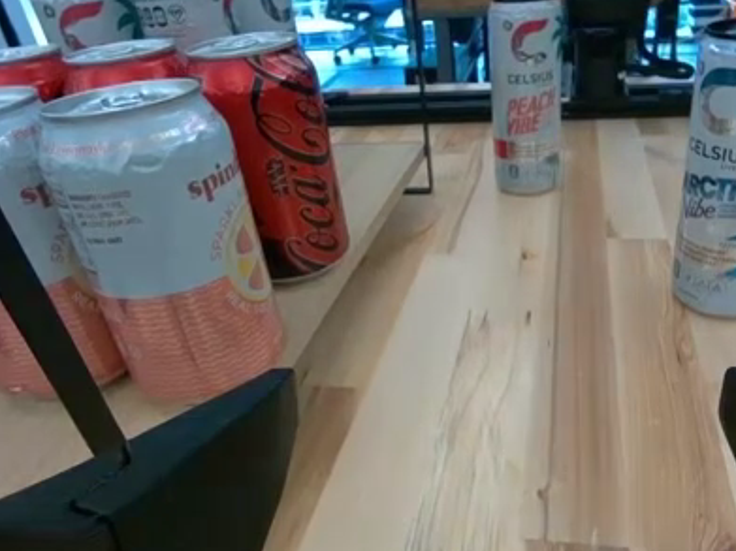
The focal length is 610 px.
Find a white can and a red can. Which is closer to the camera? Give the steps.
White can: at (526, 10), depth ≈ 46.4 cm
Red can: at (136, 59), depth ≈ 28.6 cm
Compare the depths: 28.6 < 46.4
Answer: red can
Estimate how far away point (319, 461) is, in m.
0.30
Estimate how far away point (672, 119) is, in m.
0.70
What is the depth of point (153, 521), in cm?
6.4
